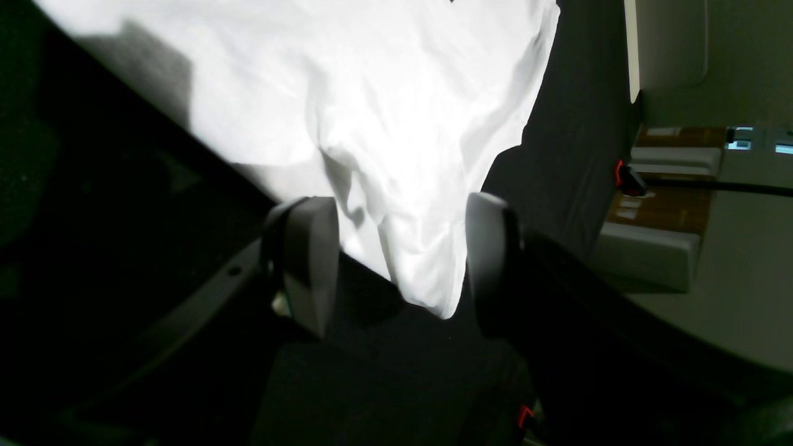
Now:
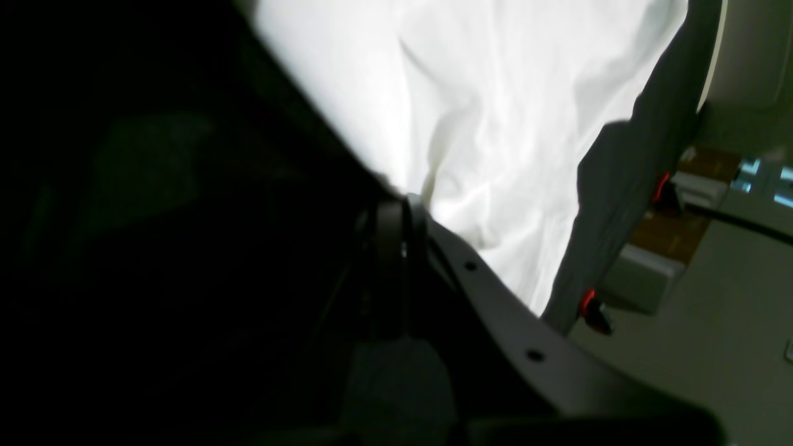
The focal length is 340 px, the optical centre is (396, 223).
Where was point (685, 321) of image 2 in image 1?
[718, 290]
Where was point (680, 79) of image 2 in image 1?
[594, 87]
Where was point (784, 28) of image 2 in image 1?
[680, 21]
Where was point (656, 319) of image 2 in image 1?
[688, 295]
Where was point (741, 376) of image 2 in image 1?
[790, 335]
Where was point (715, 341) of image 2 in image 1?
[754, 304]
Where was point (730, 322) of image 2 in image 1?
[763, 282]
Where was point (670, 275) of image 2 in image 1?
[688, 248]
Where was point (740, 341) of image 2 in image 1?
[779, 299]
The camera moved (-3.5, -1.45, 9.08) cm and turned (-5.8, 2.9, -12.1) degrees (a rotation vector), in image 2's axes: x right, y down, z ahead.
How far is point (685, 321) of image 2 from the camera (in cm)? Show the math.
Same point in image 1: (718, 290)
Lens distortion: small
Corrected for the turn = (718, 290) rotated by (5.8, -2.9, 12.1) degrees = (664, 313)
Shift in x = 664 - 685 = -21 px
Pixels from centre = 664 - 396 = 268 px
Depth = (focal length × move right - pixels from centre × move ahead) / shift = (340 × (-3.5) - 268 × 9.08) / (-21) = (-1190 - 2433.44) / (-21) = -3623.44 / (-21) = 172.5 cm
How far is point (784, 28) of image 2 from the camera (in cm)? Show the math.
Same point in image 1: (680, 21)
Lens distortion: too large to triangulate
Estimated depth ≈ 47.8 cm
